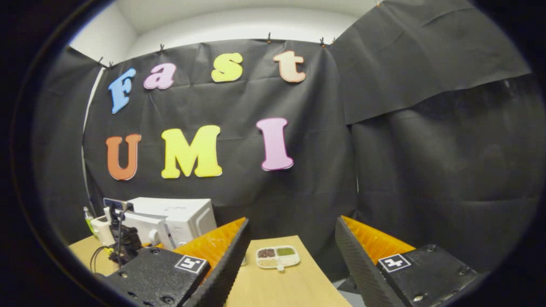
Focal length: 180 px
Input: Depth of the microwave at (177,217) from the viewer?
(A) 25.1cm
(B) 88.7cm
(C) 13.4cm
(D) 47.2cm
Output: (D)
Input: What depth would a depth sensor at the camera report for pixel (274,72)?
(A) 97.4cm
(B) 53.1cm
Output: (A)
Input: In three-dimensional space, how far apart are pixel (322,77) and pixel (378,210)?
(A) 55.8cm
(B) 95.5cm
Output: (B)
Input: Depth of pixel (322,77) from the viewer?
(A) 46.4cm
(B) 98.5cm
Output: (B)
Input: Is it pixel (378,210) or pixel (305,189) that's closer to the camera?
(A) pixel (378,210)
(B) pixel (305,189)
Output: (A)
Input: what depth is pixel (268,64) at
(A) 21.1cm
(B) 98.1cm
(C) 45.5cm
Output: (B)
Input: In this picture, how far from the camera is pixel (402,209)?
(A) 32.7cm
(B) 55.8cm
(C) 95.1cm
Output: (B)
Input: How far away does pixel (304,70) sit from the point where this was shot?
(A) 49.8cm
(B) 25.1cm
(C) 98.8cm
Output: (C)
